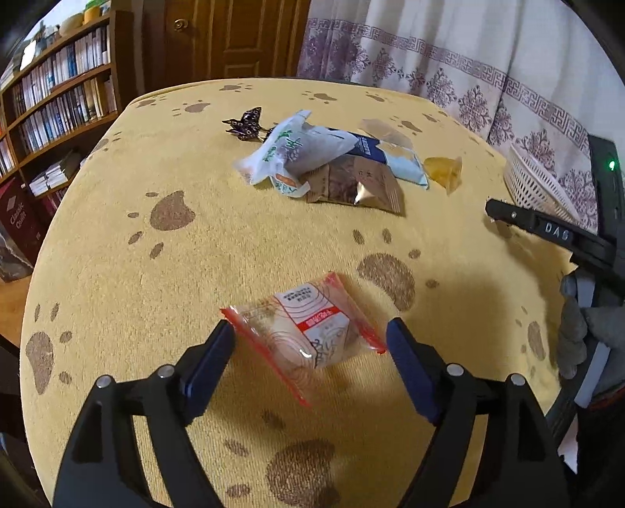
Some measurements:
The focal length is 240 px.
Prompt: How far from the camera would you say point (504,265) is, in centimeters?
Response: 19 cm.

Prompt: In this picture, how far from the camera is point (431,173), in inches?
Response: 10 in.

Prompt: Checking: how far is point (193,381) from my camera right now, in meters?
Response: 0.07 m.

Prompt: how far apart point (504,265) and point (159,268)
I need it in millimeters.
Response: 305 mm.

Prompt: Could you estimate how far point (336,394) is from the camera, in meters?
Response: 0.11 m.

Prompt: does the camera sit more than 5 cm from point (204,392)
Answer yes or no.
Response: Yes.

